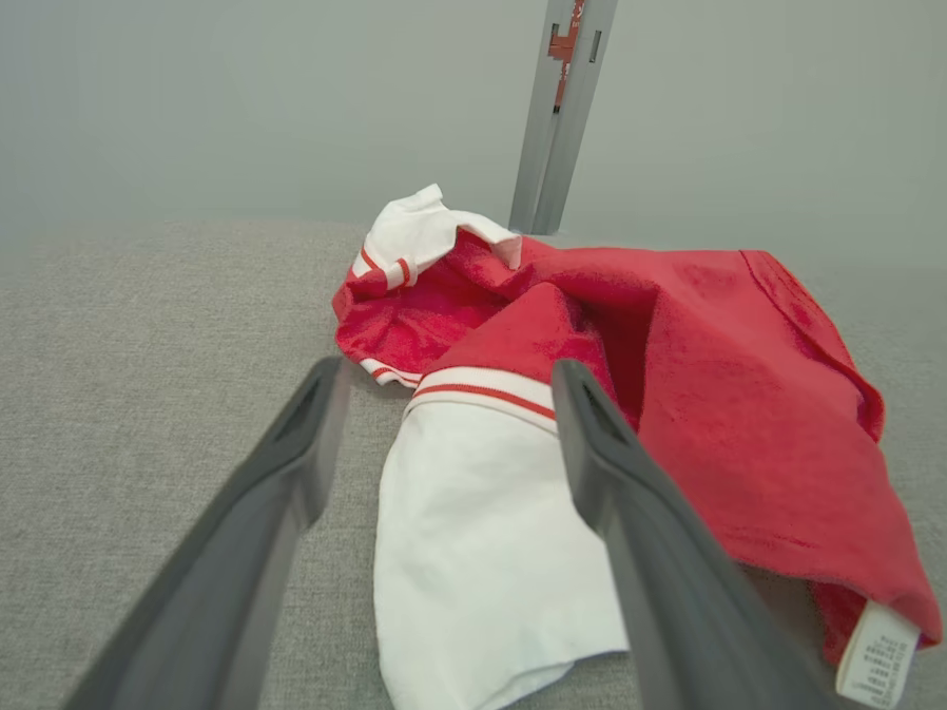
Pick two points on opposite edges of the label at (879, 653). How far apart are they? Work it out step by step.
Actual size ~ 3.0 cm
Edges: (861, 703), (895, 613)
Size in the image = sqrt((895 - 861)**2 + (703 - 613)**2) = 96 px
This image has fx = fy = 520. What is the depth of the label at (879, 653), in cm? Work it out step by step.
Distance from the camera = focal length * actual size / size in the image = 520 * 3.0 / 96 = 16.2 cm
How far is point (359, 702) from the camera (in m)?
0.154
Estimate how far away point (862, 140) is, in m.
0.696
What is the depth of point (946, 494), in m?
0.232
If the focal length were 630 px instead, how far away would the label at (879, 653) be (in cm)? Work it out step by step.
Distance from the camera = focal length * actual size / size in the image = 630 * 3.0 / 96 = 19.7 cm
